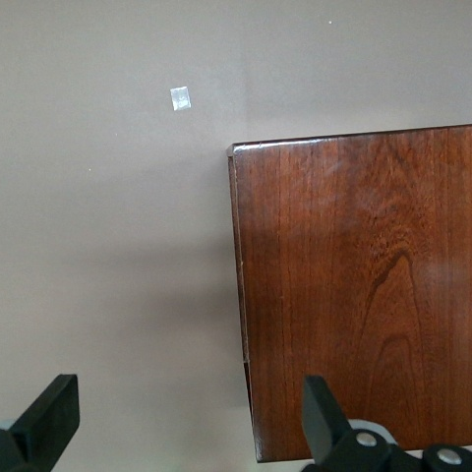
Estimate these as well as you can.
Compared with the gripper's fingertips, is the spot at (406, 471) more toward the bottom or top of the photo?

bottom

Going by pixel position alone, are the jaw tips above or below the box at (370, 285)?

below

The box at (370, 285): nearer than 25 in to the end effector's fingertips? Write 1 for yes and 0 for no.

1

